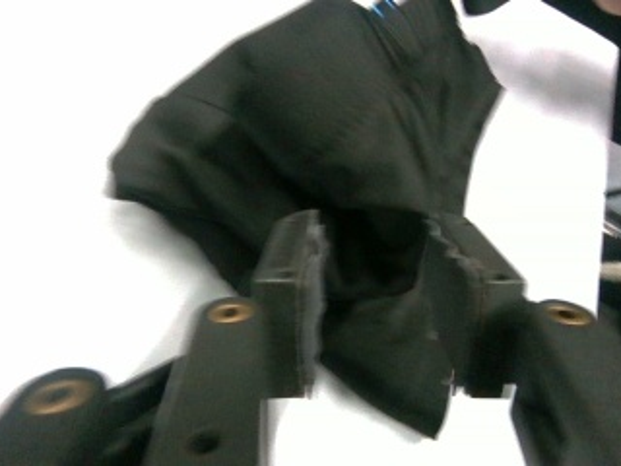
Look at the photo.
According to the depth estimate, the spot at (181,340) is 147 mm from the camera.
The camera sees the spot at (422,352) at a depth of 153 mm.
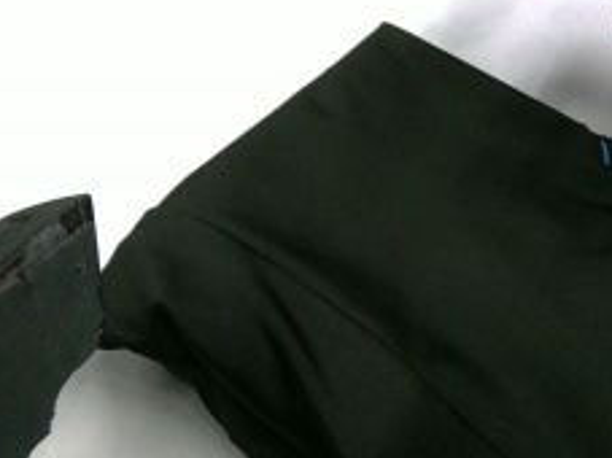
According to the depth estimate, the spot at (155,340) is 159 mm from the camera.
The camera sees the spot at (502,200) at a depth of 224 mm.
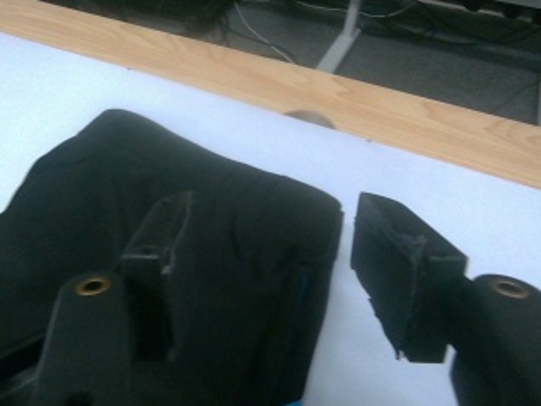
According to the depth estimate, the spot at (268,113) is 277 mm from the camera.
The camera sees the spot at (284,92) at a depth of 328 mm.
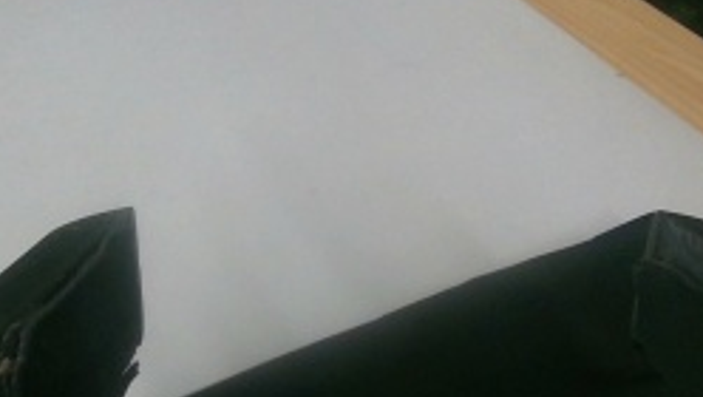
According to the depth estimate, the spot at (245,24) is 298 mm from the camera.
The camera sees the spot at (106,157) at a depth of 235 mm.
